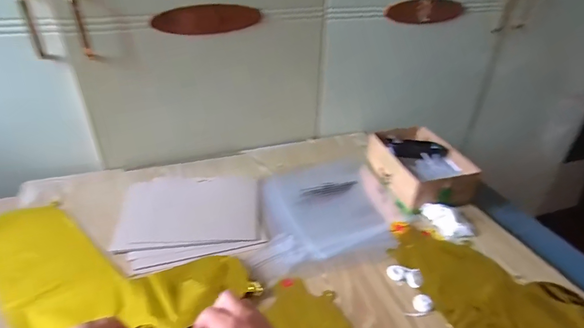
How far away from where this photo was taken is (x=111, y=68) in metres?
0.617

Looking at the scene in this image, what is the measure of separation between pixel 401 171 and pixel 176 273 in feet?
1.306

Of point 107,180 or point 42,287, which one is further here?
point 107,180

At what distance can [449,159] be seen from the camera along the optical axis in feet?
2.189

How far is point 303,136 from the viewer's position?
83.3cm

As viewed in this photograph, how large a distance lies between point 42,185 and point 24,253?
18.0 centimetres

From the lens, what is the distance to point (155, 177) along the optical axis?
0.658 m

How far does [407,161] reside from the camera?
675mm

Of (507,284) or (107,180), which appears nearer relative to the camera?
(507,284)

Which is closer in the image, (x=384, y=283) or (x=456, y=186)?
(x=384, y=283)

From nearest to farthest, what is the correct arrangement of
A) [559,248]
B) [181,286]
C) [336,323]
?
1. [336,323]
2. [181,286]
3. [559,248]

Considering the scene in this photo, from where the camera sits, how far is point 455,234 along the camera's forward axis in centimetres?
57.2

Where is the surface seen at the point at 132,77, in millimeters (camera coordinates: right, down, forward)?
(-291, -158, 644)

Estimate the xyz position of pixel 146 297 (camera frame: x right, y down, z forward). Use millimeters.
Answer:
(-189, 174, 458)

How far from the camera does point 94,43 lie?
57.5cm

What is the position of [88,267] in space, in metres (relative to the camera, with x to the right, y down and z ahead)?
(-0.288, 0.147, 0.500)

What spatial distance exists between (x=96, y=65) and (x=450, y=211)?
64.5 cm

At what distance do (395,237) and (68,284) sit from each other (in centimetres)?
47.7

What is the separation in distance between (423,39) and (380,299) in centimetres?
90.7

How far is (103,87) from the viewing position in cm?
63.2

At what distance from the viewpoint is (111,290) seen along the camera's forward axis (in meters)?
0.469

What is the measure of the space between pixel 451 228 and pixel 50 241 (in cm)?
62.8

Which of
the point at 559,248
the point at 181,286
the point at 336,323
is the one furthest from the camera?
the point at 559,248
